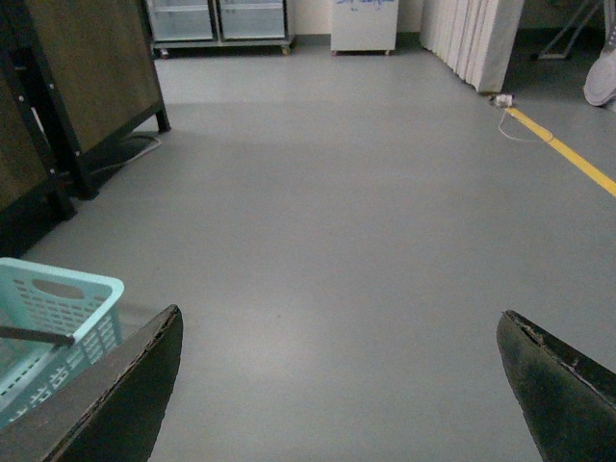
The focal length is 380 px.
Comparing point 290,317 and point 114,430, the smaller distance from the camera belongs to point 114,430.
Comparing point 155,344 and point 12,280, the smaller distance from the camera belongs to point 155,344.
Comparing point 82,141 and point 122,387, the smaller distance from the camera belongs to point 122,387.
The camera is separated from point 594,379 by 0.072 m.
Point 114,430 and point 12,280 sit about 0.787 m from each other.
